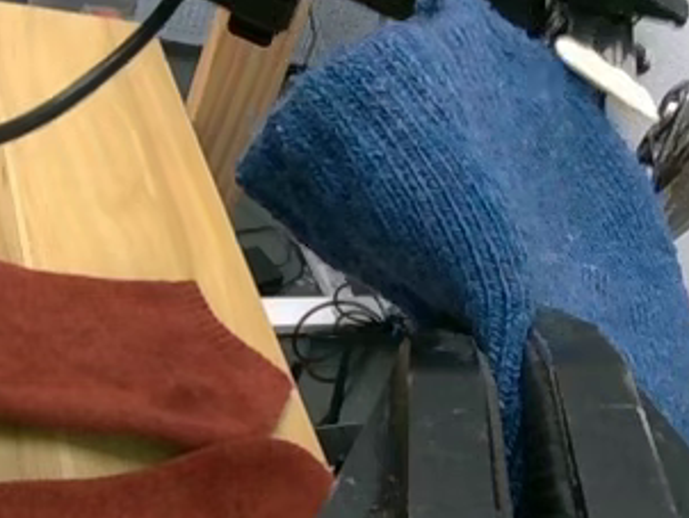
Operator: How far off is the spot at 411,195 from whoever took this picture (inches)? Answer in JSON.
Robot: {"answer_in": 3.9}
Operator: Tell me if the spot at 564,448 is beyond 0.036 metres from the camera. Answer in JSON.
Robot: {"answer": true}
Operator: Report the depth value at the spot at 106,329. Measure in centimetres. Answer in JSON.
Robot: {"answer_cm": 37.9}
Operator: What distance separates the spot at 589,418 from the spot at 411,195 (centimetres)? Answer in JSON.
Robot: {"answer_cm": 3.5}
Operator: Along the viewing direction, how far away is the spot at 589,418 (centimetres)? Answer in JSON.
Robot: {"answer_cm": 7.4}
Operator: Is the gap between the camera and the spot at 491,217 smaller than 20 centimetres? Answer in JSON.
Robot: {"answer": true}
